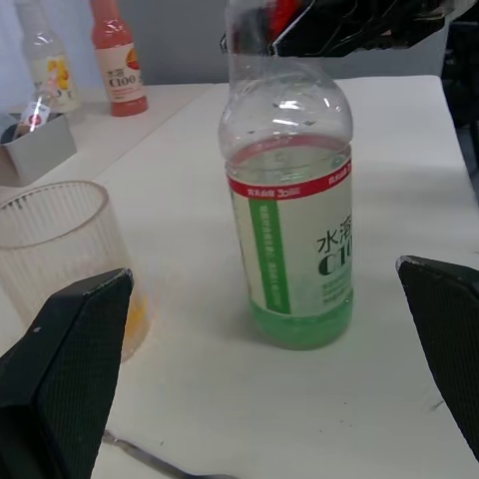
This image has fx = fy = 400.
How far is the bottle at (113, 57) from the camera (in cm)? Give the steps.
True span ≈ 5.9 cm
Edges: (98, 61), (134, 52)
Span in the image = √((134 - 98)² + (61 - 52)²) = 37 px
Distance from the camera = focal length × true span / span in the image = 400 × 5.9 / 37 = 63.8 cm
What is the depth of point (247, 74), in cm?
17.1
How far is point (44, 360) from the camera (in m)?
0.061
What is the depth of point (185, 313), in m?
0.264
